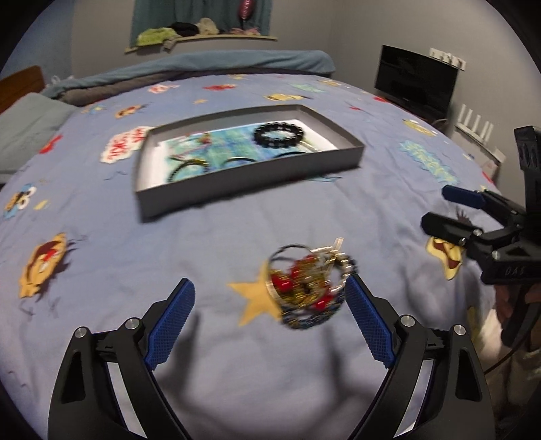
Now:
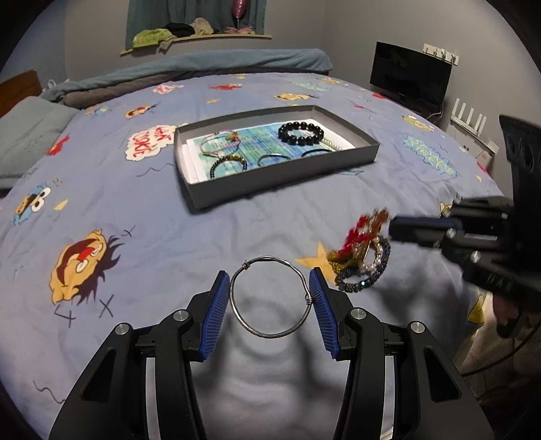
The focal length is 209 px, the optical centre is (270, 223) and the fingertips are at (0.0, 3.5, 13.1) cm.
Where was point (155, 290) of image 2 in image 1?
[92, 298]
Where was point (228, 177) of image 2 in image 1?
[176, 183]
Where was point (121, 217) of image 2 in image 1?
[83, 221]
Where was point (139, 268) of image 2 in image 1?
[84, 275]
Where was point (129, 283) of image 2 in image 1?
[74, 288]
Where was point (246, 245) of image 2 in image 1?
[181, 261]
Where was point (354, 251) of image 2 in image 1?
[304, 276]
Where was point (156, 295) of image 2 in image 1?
[92, 303]
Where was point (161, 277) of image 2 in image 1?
[99, 286]
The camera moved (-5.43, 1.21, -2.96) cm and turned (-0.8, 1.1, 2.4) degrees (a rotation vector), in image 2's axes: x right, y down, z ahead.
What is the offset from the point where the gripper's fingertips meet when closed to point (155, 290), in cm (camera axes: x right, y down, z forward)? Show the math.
In image 1: (92, 298)
Lens distortion: too large to triangulate
Estimated depth ≈ 14.5 cm
Right of the camera ≈ -9.4 cm
Down from the camera ≈ 5.4 cm
Offset = (right, down, depth) − fingertips = (-9.4, 5.4, 14.5) − (0.0, 3.5, 13.1) = (-9.4, 1.9, 1.4) cm
Is that point where the fingertips would close? no
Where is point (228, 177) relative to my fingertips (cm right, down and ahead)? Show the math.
In image 1: (176, 183)
Lens distortion: too large to triangulate
Estimated depth ≈ 21.1 cm
Right of the camera ≈ -4.4 cm
Down from the camera ≈ -4.8 cm
Offset = (right, down, depth) − fingertips = (-4.4, -4.8, 21.1) − (0.0, 3.5, 13.1) = (-4.4, -8.3, 8.0) cm
Is that point where the fingertips would close? no
